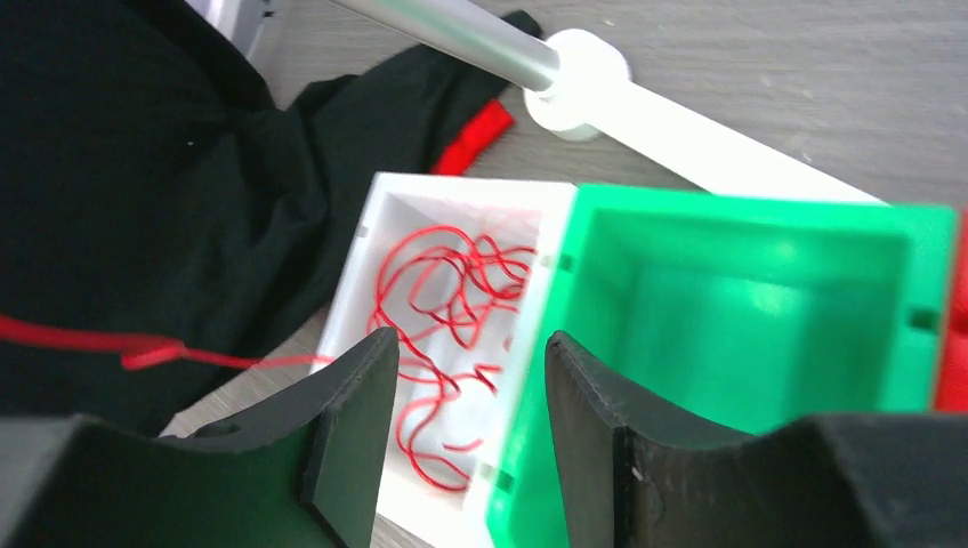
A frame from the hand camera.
<question>In the camera image, which side of the gripper is the green bin located at (757, 305) on: left or right? Format: JSON</question>
<answer>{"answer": "right"}</answer>
<question>Left or right in the image: which way should the black garment located at (183, 196) be moved to line up with the gripper? Format: JSON</question>
<answer>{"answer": "right"}</answer>
<question>To line up sideways with the white bin located at (518, 210), should the gripper move to the left or to the right? Format: JSON</question>
<answer>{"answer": "right"}</answer>
<question>Does the white bin located at (518, 210) lie farther from the camera than the black garment located at (183, 196), or closer to it? Format: JSON</question>
<answer>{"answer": "closer"}</answer>
<question>Moving the green bin located at (757, 305) toward the white bin located at (518, 210): up or down, as seen in the picture? Format: JSON</question>
<answer>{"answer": "up"}</answer>
<question>Determine whether a 0.1 m forward translation of the gripper leaves the fingertips short of the point level with the green bin located at (757, 305). Format: JSON</question>
<answer>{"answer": false}</answer>
<question>In this photo, which way must the black garment located at (183, 196) travel vertically to reach the green bin located at (757, 305): up or down? Format: JSON</question>
<answer>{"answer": "down"}</answer>
